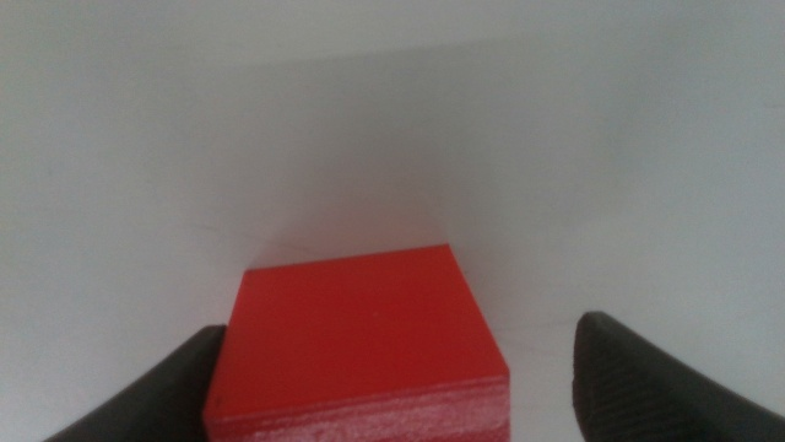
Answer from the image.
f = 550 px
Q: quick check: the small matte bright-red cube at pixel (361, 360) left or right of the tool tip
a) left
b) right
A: a) left
